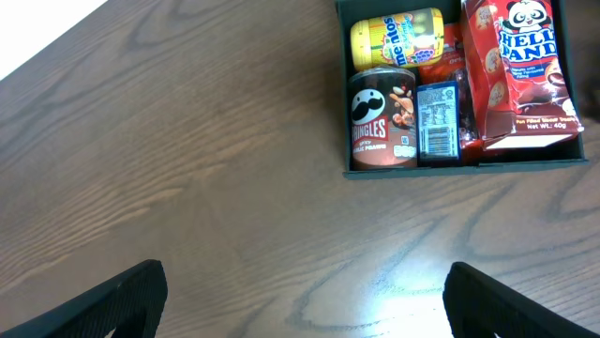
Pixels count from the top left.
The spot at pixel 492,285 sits 0.074 m from the camera.
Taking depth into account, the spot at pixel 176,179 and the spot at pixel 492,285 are 0.420 m apart.
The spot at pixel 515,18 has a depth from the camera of 0.250 m.
